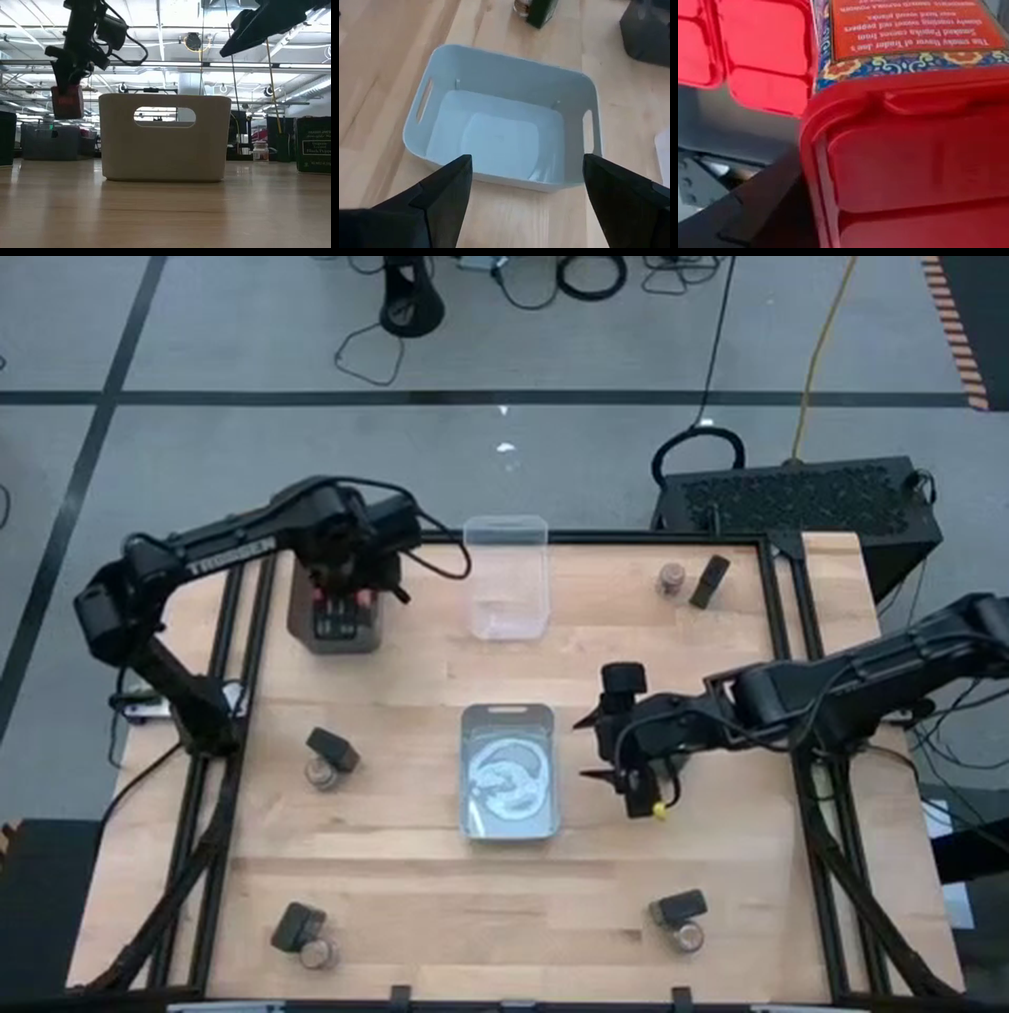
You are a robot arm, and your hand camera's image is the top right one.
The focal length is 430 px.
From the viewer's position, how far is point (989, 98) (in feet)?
0.228

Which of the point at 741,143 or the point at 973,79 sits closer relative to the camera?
the point at 973,79

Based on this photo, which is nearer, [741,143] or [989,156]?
[989,156]

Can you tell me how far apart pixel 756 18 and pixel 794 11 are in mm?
18

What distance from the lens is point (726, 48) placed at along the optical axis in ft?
0.624

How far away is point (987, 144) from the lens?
0.241 feet

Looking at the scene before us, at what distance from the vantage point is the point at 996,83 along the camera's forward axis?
6.9cm

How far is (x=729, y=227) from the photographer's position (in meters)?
0.066

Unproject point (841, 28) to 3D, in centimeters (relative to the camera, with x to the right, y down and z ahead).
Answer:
(0.0, -1.9, 8.7)

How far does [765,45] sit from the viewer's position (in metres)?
0.183

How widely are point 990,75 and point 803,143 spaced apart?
33mm

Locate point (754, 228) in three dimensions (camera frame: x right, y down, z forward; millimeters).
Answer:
(-12, 15, 65)

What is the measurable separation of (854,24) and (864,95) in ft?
0.078

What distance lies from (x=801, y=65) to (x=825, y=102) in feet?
0.380

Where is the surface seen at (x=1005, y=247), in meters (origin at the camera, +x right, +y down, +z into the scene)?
(0.035, 0.027, 0.092)

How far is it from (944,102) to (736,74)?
5.67 inches

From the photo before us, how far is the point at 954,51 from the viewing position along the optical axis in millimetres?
77

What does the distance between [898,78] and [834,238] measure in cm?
3.6

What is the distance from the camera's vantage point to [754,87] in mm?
199

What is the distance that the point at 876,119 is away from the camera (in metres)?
0.071

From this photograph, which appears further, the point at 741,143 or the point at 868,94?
the point at 741,143
